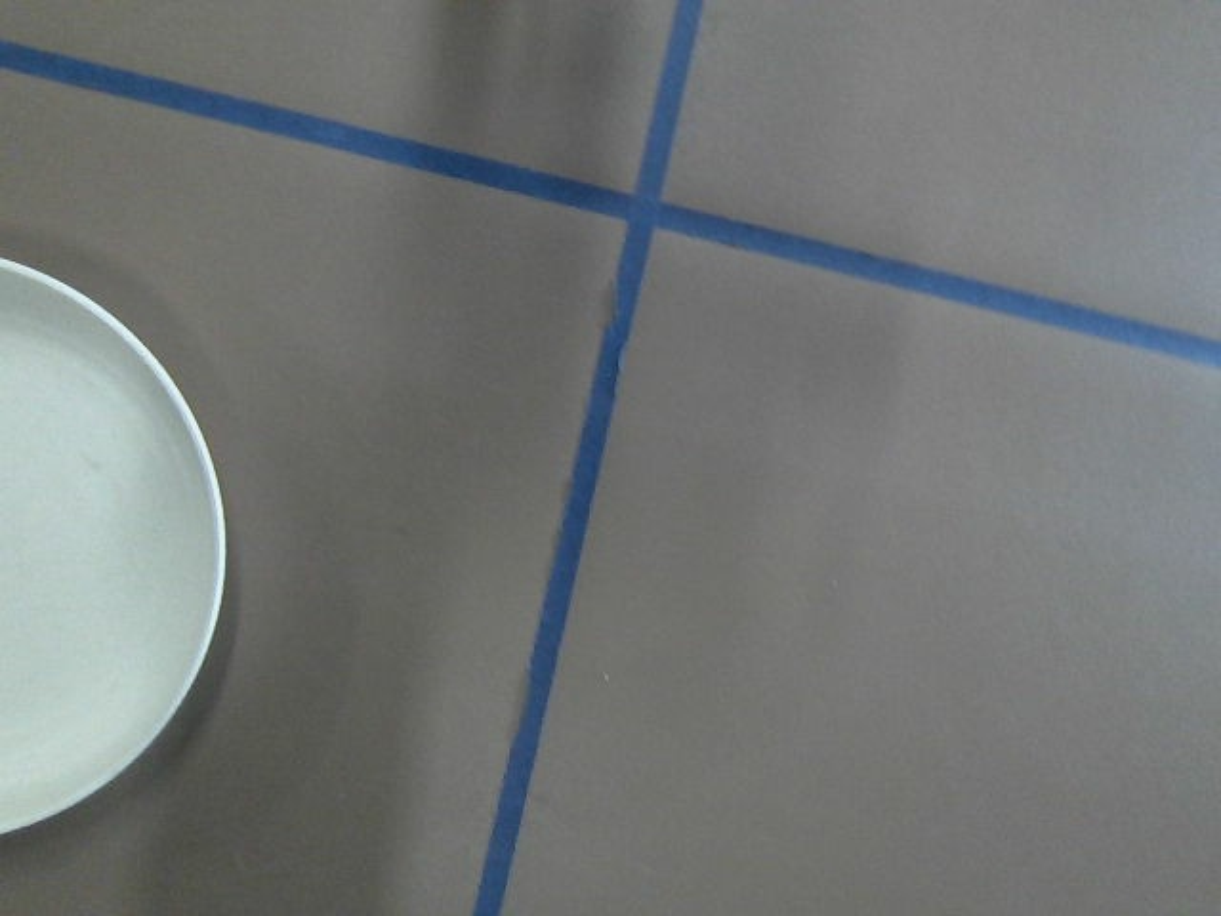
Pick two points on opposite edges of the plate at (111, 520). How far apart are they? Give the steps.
Real size ≈ 16.3 cm
Opposite edges: (112, 317), (112, 777)
Size in pixels = 777 - 317 = 460 px
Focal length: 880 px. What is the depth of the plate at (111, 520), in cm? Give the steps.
Depth = focal length × real size / size in pixels = 880 × 16.3 / 460 = 31.2 cm
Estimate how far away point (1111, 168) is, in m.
0.344
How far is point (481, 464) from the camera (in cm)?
33.3
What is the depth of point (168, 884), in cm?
32.9
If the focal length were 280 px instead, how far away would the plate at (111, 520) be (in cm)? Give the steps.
Depth = focal length × real size / size in pixels = 280 × 16.3 / 460 = 9.9 cm
